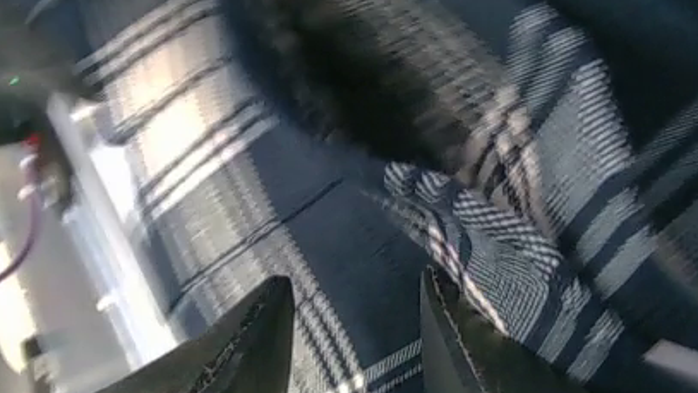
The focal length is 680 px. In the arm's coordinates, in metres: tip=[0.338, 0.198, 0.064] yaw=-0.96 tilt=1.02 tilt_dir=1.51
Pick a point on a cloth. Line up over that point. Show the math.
Cloth: pixel (463, 31)
Going straight down, the gripper lands at: (403, 272)
Error right in the image: about 0.013 m
Error up in the image: about 0.055 m
Image right, in the arm's axes = (cos(yaw), sin(yaw)) = (cos(-0.96), sin(-0.96)) = (0.574, -0.819)
Image up, in the arm's axes = (-sin(yaw), cos(yaw)) = (0.819, 0.574)
Move = error right * image right + error up * image up = 0.013 * (0.574, -0.819) + 0.055 * (0.819, 0.574) = (0.053, 0.021) m
New position = tip + move = (0.338, 0.198) + (0.053, 0.021) = (0.391, 0.219) m
Distance to move = sqrt(0.053^2 + 0.021^2) = 0.057 m
Lined up before the move (within 0.02 m)? 0.057 >= 0.02, so no
